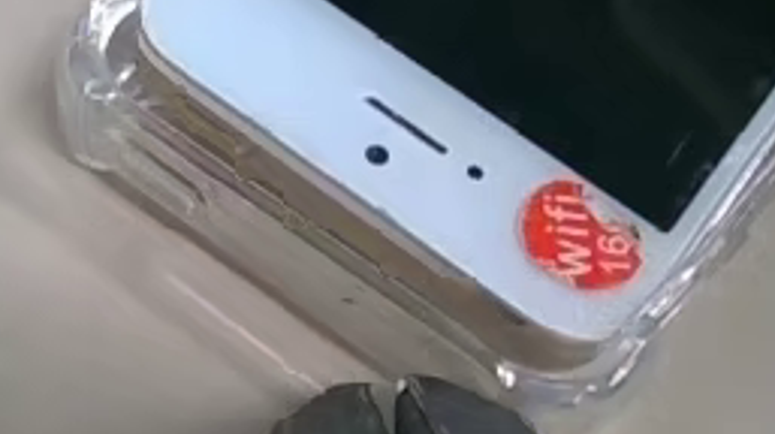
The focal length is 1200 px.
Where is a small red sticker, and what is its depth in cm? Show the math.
Pixel: (577, 233)
Opposite edges: (529, 196), (622, 283)
Size in the image = sqrt((622 - 529)^2 + (283 - 196)^2) = 127 px
Real size ≈ 1.1 cm
Distance = focal length * real size / size in the image = 1200 * 1.1 / 127 = 10.4 cm
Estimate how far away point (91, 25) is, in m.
0.110
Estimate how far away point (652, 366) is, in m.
0.114
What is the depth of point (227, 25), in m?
0.107
